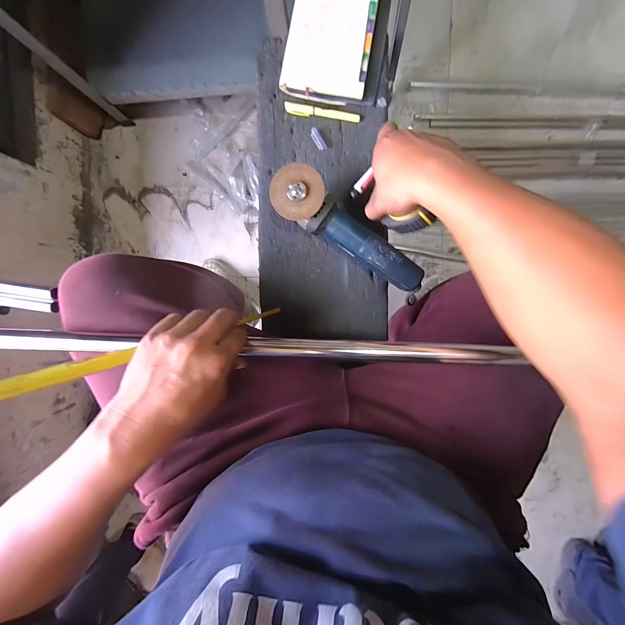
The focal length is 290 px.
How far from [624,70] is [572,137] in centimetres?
22.9

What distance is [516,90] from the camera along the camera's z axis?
844 millimetres

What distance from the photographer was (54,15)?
2.703 feet

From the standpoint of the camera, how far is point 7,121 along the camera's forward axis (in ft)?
2.605

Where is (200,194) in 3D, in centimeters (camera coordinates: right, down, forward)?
(-37.7, -39.9, 96.5)

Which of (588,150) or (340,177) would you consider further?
(588,150)

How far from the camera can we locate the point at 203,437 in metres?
0.357

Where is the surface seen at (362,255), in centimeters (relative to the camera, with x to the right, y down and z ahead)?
(8.6, -9.9, 49.5)

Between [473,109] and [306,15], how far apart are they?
63.5cm

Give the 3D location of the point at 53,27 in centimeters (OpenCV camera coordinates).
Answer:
(-74.9, -82.3, 82.9)

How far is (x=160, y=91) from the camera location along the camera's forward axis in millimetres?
803

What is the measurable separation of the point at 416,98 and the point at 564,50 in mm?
472

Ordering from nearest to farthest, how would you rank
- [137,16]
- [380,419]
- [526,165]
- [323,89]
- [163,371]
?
[163,371] < [380,419] < [323,89] < [137,16] < [526,165]

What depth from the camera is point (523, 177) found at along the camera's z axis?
83.0 cm

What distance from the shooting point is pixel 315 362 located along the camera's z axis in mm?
419

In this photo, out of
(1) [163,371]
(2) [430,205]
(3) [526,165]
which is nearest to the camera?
(1) [163,371]

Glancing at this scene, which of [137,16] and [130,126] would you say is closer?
[137,16]

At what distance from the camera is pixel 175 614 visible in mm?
193

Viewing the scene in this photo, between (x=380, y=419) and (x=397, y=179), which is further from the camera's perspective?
(x=380, y=419)

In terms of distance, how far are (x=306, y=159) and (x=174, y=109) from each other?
671mm

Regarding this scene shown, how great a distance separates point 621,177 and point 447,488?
1.176 metres

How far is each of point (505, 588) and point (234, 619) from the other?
200mm

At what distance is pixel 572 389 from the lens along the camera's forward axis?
219 millimetres
